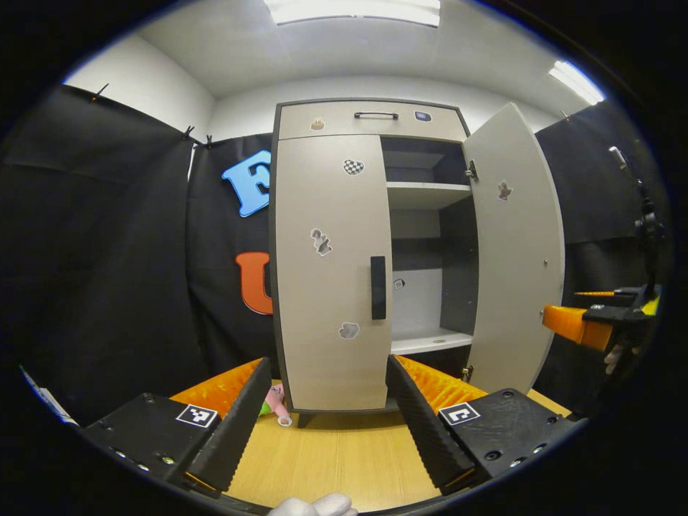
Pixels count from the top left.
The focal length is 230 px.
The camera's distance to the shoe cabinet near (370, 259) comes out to 46.3 centimetres.
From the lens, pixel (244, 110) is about 129.7 centimetres away.
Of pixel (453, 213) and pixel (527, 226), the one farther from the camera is pixel (453, 213).
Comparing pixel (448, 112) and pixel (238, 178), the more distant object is pixel (238, 178).
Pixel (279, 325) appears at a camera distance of 46.6 centimetres.
